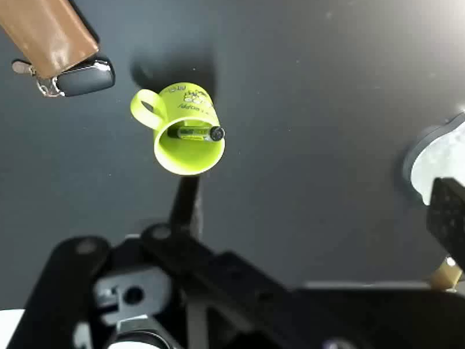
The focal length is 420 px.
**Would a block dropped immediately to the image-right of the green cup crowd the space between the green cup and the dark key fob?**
No.

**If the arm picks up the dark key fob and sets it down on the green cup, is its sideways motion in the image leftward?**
No.

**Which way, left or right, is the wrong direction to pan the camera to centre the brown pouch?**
Right.

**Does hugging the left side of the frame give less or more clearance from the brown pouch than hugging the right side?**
Less.

